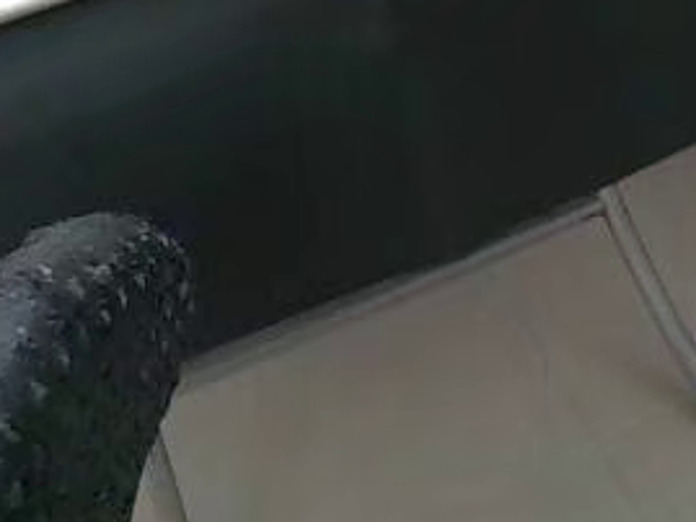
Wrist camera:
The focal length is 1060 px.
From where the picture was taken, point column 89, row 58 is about 21.9 centimeters away.
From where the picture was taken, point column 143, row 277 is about 9.2 centimeters away.
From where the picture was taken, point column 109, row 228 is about 9.5 centimeters away.
